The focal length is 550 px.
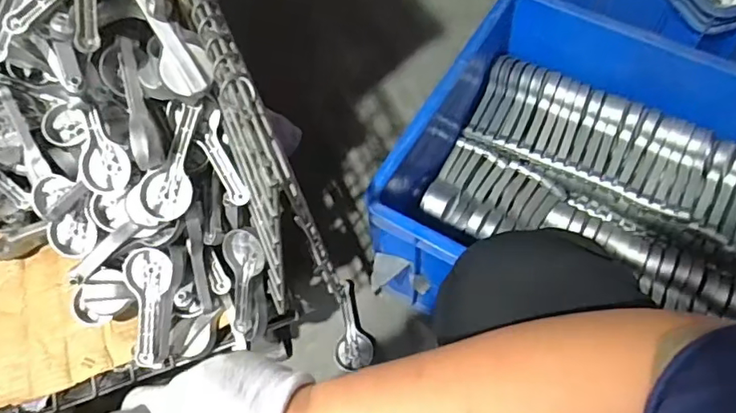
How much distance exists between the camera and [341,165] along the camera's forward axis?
3.124 ft

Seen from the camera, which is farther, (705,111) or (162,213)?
(705,111)

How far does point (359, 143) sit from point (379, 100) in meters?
0.094

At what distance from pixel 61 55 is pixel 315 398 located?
1.457 ft

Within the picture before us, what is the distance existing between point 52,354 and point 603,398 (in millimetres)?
675

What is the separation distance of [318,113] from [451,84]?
353mm

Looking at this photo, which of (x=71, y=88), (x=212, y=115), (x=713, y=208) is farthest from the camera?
(x=713, y=208)

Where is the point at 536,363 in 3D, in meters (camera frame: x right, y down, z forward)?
(0.092, 0.086, 0.300)

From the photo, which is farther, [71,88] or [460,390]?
[71,88]

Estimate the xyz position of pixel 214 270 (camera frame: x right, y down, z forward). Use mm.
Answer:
(-182, 76, 655)

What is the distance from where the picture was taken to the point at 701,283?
0.702 metres

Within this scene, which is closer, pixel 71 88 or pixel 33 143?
pixel 71 88

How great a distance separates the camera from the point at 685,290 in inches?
27.82

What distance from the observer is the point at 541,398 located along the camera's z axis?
0.291 metres

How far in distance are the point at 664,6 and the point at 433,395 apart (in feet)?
2.307

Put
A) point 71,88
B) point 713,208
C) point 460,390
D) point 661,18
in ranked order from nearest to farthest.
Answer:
point 460,390
point 71,88
point 713,208
point 661,18

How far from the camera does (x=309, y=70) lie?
1.002 m

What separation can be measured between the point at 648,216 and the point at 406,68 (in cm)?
49.5

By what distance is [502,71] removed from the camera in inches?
31.34

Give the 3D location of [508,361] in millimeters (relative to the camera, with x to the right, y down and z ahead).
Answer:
(77, 85, 303)

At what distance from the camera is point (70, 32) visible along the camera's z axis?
514mm

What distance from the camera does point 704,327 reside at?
279 millimetres

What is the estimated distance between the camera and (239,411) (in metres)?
0.306
